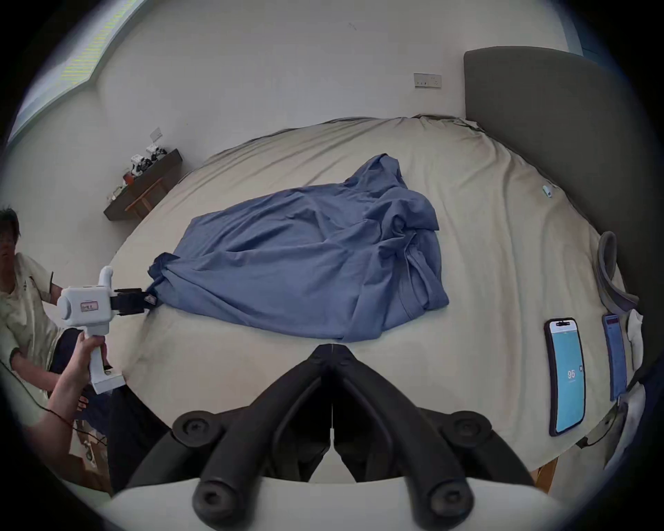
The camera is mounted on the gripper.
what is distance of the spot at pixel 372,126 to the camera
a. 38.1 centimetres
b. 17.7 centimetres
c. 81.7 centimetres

c

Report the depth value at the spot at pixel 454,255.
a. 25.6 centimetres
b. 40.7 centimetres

a

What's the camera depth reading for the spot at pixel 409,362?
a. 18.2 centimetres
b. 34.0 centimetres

a

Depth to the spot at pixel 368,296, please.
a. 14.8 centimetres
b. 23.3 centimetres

b

